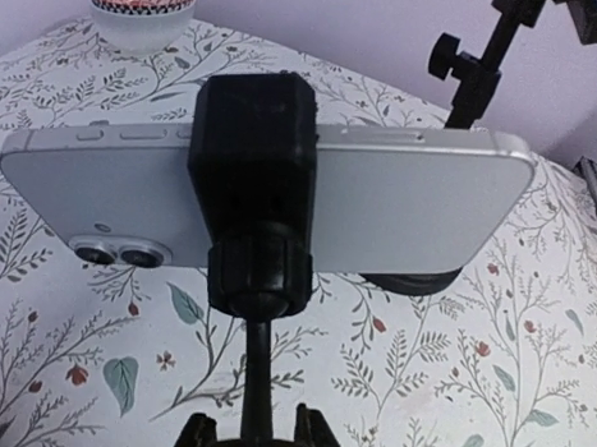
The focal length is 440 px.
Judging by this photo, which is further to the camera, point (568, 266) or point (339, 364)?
point (568, 266)

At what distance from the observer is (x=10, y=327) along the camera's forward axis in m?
0.207

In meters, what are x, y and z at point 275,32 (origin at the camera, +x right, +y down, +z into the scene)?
(-0.028, -0.266, 0.569)

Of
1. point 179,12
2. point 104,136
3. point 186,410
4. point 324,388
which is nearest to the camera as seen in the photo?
point 104,136

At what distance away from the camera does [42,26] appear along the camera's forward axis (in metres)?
0.453

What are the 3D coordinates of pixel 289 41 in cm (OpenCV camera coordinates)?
(-0.9, -25.3, 57.2)

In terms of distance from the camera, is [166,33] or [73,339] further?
[166,33]

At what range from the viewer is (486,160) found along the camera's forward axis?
96mm

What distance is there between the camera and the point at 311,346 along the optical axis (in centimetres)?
25.2

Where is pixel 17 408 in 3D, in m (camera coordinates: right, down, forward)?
(-0.143, 0.098, 0.179)

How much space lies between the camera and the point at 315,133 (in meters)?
0.088

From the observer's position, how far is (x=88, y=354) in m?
0.212

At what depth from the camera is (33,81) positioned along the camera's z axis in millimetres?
369

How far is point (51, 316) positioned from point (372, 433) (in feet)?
0.637

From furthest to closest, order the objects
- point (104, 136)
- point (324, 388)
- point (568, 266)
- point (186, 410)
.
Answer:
1. point (568, 266)
2. point (324, 388)
3. point (186, 410)
4. point (104, 136)

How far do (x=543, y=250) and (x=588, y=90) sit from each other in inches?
10.88

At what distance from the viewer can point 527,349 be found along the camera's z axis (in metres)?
0.285

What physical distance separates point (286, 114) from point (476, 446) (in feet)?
0.781

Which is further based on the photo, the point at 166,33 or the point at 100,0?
the point at 166,33

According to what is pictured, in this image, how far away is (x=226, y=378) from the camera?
0.226 m

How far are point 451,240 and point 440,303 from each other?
187 millimetres

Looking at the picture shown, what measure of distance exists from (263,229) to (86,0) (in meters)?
0.596

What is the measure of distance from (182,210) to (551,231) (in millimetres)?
402
